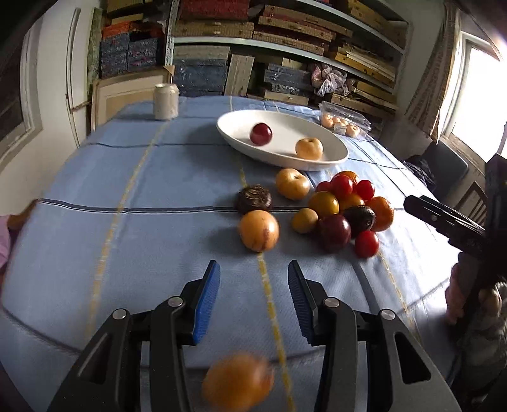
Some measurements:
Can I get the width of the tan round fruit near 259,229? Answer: 37 mm
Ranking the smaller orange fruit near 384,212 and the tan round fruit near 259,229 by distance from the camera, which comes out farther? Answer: the smaller orange fruit
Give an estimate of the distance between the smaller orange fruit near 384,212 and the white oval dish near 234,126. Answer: 315 mm
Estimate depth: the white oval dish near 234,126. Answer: 368 mm
